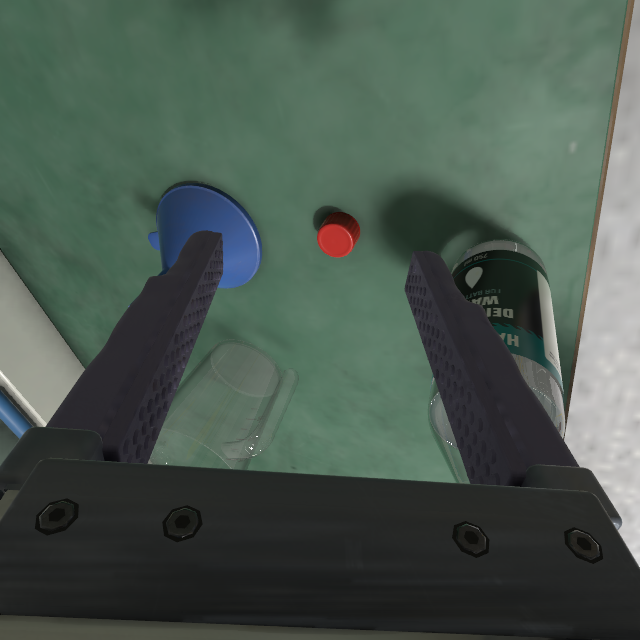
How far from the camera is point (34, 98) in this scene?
41.1 cm

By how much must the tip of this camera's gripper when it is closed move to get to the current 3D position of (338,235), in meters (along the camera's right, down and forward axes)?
(0.017, -0.050, 0.208)

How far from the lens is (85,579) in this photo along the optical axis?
1.91 inches

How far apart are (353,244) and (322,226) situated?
1.20 inches

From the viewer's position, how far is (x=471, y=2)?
26.9 centimetres

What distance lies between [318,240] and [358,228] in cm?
3.7

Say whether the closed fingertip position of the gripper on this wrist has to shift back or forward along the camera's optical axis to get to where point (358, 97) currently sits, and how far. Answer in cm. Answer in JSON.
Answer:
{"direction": "forward", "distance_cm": 15.6}

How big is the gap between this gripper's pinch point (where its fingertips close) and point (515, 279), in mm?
195

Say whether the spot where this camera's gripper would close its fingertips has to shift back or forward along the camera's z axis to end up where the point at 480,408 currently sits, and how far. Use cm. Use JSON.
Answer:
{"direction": "back", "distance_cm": 7.1}

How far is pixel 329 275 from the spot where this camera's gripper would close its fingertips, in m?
0.265

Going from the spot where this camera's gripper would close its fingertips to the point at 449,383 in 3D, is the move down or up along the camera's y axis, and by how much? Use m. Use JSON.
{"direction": "down", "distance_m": 0.039}

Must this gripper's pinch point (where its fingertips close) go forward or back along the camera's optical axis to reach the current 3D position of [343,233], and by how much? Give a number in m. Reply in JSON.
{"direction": "forward", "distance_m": 0.205}

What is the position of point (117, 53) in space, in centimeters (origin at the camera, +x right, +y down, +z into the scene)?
(-16.5, -21.7, 35.9)

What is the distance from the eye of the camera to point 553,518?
0.061 m

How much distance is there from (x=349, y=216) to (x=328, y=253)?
3.7cm

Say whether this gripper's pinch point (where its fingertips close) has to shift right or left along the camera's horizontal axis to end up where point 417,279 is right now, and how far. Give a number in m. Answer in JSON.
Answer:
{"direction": "right", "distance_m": 0.035}

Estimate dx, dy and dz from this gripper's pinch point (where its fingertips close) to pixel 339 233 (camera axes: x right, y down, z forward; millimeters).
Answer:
(18, -51, 206)

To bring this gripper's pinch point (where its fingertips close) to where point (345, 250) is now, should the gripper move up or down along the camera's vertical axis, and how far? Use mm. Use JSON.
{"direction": "up", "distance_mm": 38}

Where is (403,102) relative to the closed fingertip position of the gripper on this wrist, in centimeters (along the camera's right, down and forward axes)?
(6.1, -13.4, 14.9)

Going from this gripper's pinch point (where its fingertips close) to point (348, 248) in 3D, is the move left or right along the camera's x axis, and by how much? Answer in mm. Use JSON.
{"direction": "right", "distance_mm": 26}
